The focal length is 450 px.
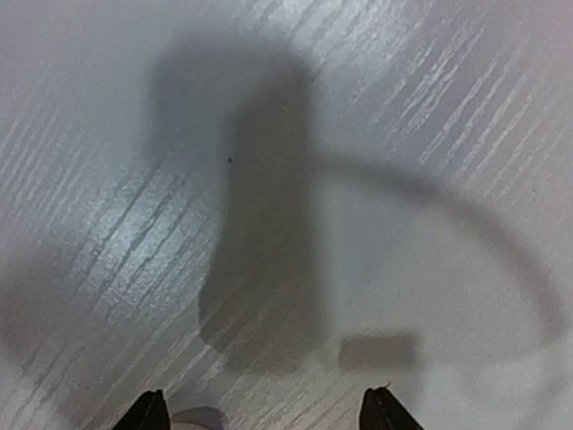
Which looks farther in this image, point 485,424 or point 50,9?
point 485,424

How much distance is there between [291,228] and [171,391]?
0.207 feet

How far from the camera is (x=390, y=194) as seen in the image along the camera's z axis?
106mm

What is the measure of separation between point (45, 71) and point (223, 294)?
0.236 ft

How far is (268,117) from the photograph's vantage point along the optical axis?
0.325 ft

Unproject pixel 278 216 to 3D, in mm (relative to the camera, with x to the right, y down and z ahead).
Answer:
(-2, 0, 107)

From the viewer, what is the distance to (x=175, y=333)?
4.62 inches

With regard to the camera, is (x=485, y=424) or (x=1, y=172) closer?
(x=1, y=172)

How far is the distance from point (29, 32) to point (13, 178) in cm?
3.8

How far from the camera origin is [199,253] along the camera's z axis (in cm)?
11.0

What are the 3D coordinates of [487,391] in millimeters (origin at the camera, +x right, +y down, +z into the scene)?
(65, 58, 128)

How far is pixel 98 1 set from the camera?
0.089 m

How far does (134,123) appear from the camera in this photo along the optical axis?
0.099 meters

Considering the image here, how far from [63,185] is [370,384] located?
0.101 metres

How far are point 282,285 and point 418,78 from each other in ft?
0.198

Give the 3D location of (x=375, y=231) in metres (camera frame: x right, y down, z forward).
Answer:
(0.022, 0.004, 0.109)

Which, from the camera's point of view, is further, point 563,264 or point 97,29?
point 563,264

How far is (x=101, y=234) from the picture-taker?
108 mm

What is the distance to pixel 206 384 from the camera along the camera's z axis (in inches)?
4.86

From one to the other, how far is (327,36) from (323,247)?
0.050 meters

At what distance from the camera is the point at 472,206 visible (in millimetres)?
107
